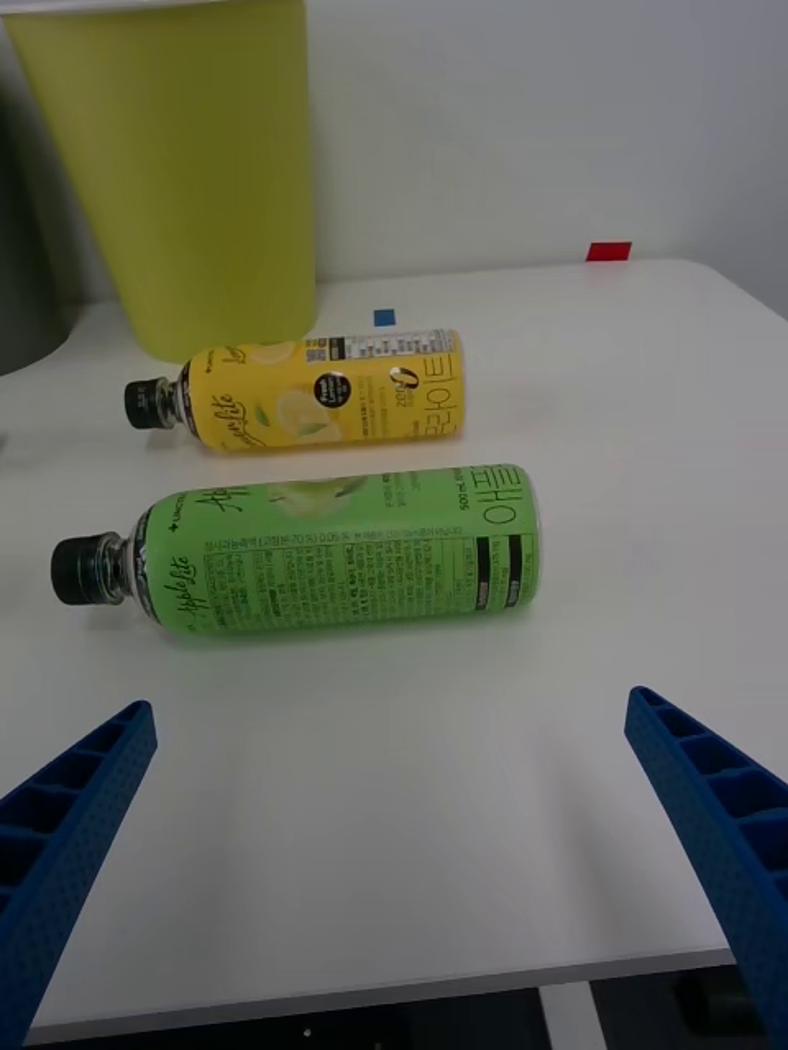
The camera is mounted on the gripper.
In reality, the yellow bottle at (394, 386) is 59 millimetres wide.
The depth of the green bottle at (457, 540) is 254 millimetres.
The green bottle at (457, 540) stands 64 millimetres high.
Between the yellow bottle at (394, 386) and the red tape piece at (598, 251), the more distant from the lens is the red tape piece.
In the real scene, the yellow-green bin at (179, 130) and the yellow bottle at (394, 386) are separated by 218 millimetres, point to point.
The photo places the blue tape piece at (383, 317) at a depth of 572 millimetres.
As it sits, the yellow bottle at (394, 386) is 64 millimetres tall.
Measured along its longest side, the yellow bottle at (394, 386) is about 204 millimetres.
